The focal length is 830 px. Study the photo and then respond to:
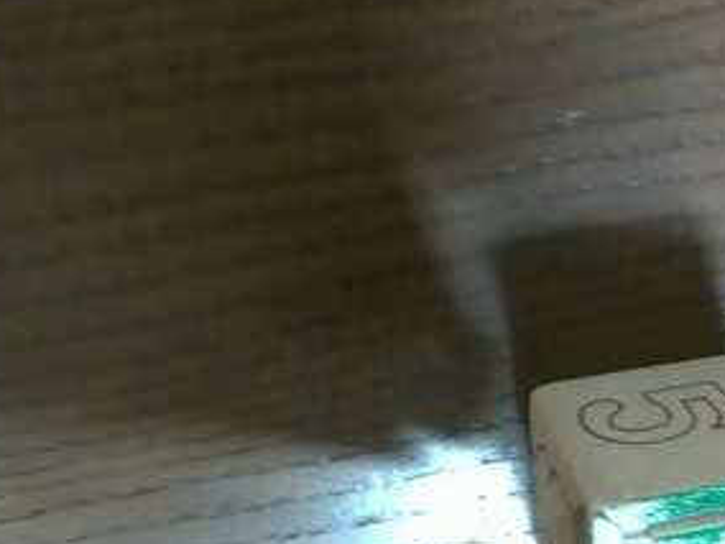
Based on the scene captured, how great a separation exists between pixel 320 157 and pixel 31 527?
61mm

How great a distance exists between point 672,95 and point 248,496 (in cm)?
7.5

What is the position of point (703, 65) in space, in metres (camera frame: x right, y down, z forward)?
(0.042, -0.026, 0.098)

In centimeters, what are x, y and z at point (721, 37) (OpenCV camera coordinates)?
(4.4, -2.9, 9.7)

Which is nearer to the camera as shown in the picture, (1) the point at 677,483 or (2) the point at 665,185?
(1) the point at 677,483

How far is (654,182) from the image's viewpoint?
102mm

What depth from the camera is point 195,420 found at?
0.358 ft

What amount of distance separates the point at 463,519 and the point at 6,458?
0.06m

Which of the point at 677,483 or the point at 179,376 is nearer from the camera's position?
the point at 677,483

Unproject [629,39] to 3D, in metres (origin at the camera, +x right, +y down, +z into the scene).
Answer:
(0.032, -0.028, 0.097)

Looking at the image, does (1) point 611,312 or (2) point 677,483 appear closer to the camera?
(2) point 677,483

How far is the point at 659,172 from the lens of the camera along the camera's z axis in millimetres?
102

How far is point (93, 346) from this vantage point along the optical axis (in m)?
0.11

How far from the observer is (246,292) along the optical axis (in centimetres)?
10.5

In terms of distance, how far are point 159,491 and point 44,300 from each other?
0.093 ft

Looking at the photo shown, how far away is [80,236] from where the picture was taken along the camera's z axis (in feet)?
0.34

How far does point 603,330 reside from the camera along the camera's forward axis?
0.352 ft

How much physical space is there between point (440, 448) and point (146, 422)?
0.04 metres

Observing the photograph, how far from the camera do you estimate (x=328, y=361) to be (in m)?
0.11

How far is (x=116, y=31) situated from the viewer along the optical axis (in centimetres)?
9.6
